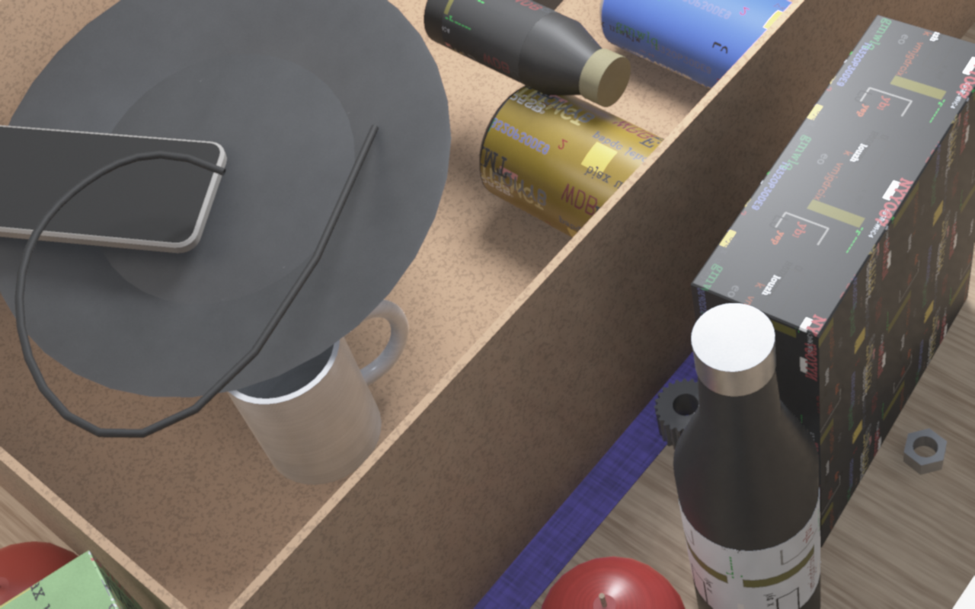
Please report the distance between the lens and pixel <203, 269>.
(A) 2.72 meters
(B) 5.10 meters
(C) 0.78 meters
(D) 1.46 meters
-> (C)
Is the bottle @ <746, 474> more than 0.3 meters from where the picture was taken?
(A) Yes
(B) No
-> (A)
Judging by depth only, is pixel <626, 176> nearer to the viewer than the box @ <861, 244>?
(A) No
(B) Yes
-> (A)
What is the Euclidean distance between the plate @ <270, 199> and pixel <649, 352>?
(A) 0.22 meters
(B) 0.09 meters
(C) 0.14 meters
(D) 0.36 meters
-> (A)
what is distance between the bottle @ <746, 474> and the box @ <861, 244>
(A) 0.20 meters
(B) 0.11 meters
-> (B)
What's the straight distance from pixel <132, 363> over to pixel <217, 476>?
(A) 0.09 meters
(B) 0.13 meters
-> (A)
